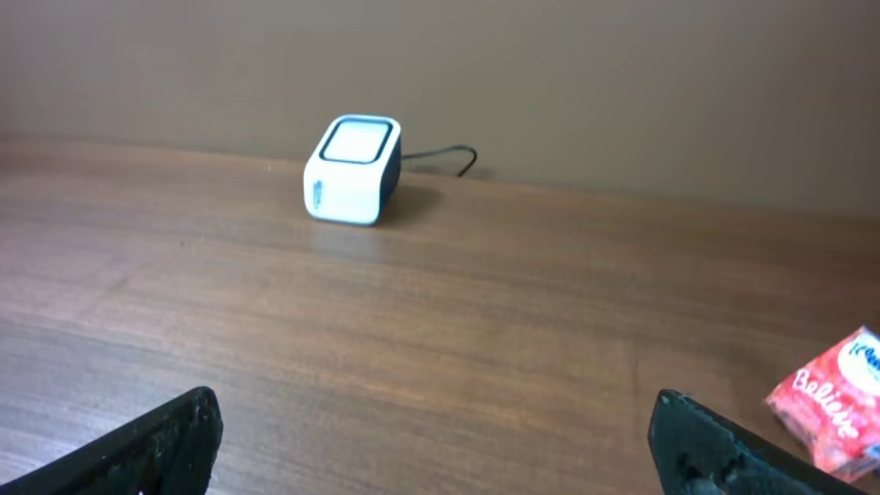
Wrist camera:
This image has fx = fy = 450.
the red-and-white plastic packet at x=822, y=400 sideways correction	22 centimeters to the right.
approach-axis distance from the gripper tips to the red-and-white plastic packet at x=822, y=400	12 centimeters.
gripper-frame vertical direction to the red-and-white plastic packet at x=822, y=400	Down.
